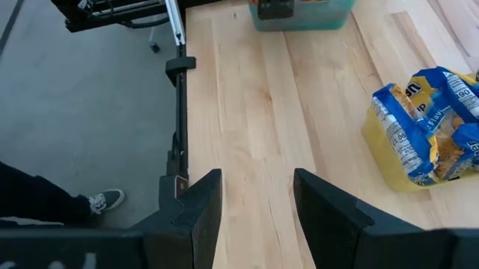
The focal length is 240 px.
**The gripper tips — how far from the packet at column 415, row 148? No need to be exact.**
23 centimetres

